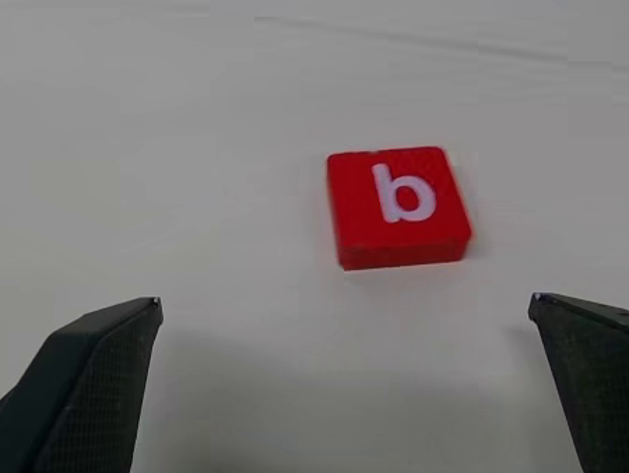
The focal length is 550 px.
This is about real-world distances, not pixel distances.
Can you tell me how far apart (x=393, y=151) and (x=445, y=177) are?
0.052 ft

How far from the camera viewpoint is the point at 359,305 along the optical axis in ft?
0.453

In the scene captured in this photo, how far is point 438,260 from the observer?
14.4cm

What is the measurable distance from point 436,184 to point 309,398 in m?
0.065

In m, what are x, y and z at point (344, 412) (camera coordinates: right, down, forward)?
(0.006, 0.038, 0.117)

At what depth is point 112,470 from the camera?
7.4 centimetres

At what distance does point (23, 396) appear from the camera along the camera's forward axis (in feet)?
0.203

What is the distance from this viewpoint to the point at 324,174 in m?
0.165

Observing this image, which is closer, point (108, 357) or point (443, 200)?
point (108, 357)

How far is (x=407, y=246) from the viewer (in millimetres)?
136

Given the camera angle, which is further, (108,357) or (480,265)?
(480,265)

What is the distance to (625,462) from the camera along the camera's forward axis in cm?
7.4

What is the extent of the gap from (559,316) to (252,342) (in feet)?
0.216

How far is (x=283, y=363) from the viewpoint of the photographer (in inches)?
4.89

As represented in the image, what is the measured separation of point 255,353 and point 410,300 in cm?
4.2

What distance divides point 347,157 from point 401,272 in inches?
1.35

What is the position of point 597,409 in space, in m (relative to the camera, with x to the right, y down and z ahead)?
(0.042, 0.025, 0.081)

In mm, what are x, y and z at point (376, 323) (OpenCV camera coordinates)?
(15, 21, 135)

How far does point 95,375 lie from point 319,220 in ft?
0.305

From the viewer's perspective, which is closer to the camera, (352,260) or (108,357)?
(108,357)

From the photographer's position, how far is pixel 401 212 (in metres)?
0.141
